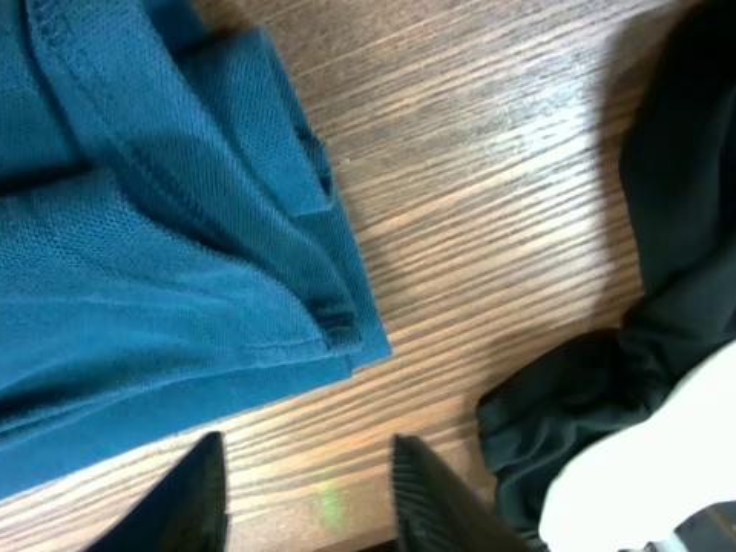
Input: Determine the left-right offset of the white garment at (718,450) from the fingertips. Answer in m. Reply in plain English.
Output: The side-to-side move that centers the gripper on the white garment at (718,450) is 0.191 metres right.
Input: Side offset from my fingertips to the blue fabric at (101,285) in m? Reply in plain English.
Output: To line the gripper up with the blue fabric at (101,285), it needs to move 0.050 metres left.
Input: Can you see if the black garment at (718,154) is left of the fingertips? Return a boolean.
Output: False
Input: In the approach direction, what's the distance between the fingertips and the blue fabric at (101,285) in m? Reply in plain English.
Output: The forward distance from the fingertips along the approach axis to the blue fabric at (101,285) is 0.030 metres.
Input: how far do I still have to push forward to be even with the white garment at (718,450)
Answer in m. Reply in plain English.
Output: The axial distance from the jaws to the white garment at (718,450) is 0.110 metres.
Input: Figure out if the end effector must move up or down in its own image frame to point at the blue fabric at (101,285). Reply in plain English.
Output: In my own camera frame, to point at the blue fabric at (101,285) I have to go up.
